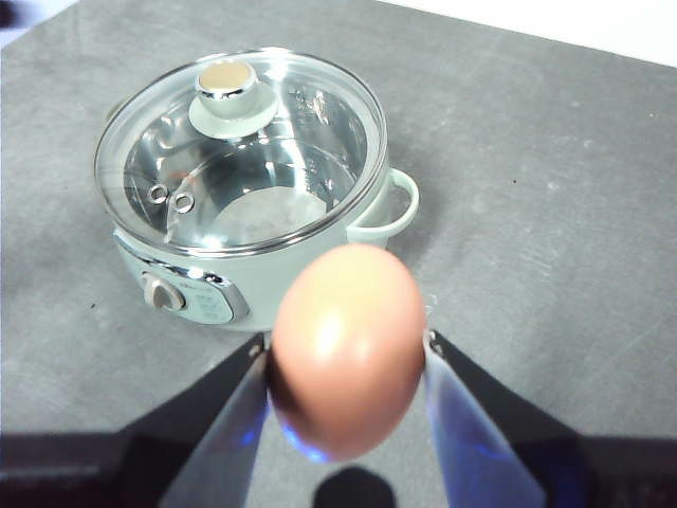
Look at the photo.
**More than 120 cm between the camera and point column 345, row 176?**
nope

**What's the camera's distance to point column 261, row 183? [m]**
Maybe 0.522 m.

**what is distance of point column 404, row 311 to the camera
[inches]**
About 4.7 in.

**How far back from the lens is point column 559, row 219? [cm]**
Maybe 50.0 cm.

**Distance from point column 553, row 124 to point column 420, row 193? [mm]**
They're about 198 mm apart.

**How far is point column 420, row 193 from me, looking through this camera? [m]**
0.533 m, roughly.

